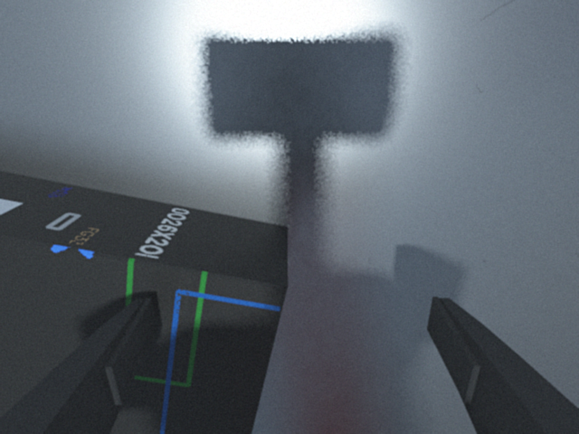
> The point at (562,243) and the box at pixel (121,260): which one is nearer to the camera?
box at pixel (121,260)
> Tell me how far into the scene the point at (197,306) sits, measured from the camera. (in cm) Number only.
11.4
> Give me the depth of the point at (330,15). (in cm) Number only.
12.6
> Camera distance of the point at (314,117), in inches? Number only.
5.4
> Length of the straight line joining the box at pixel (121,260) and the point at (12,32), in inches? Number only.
3.7
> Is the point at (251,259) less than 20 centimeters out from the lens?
Yes.
